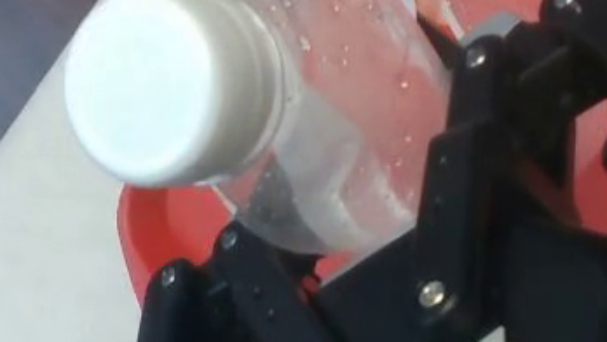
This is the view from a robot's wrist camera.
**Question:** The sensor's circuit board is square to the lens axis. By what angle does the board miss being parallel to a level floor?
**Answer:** 28 deg

